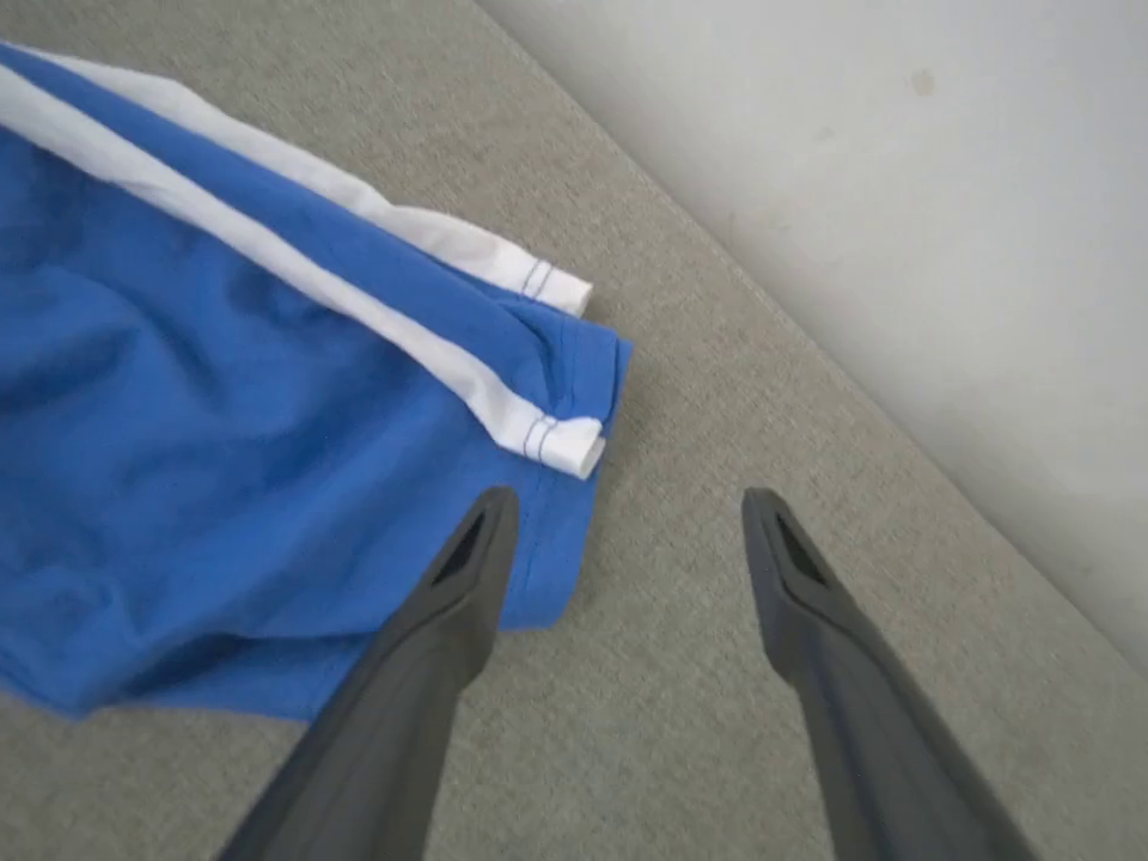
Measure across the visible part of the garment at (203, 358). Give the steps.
Physical size ≈ 17.6 cm
Endpoints: (98, 707), (270, 136)
Apparent size = √((270 - 98)² + (707 - 136)²) = 596 px
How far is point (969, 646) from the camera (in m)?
0.232
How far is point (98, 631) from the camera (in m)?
0.138
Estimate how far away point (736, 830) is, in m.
0.185
